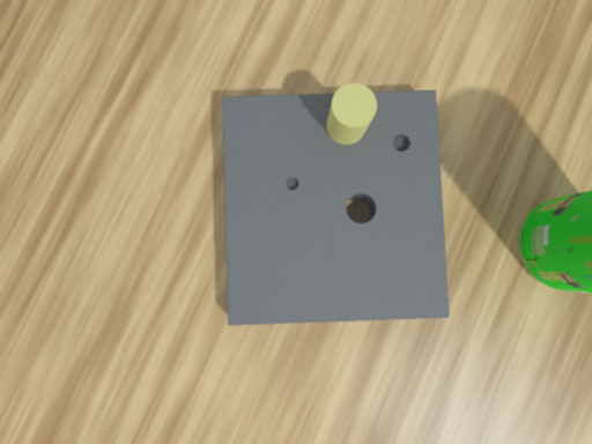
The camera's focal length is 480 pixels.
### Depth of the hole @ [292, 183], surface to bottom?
4 mm

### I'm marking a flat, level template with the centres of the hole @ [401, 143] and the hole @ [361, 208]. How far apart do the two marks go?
42 mm

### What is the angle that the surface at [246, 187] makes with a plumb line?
90°

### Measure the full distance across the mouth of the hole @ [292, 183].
7 mm

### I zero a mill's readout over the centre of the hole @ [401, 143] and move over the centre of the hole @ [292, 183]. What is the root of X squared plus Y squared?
63 mm

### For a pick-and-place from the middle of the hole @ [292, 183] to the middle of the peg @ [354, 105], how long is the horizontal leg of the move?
43 mm

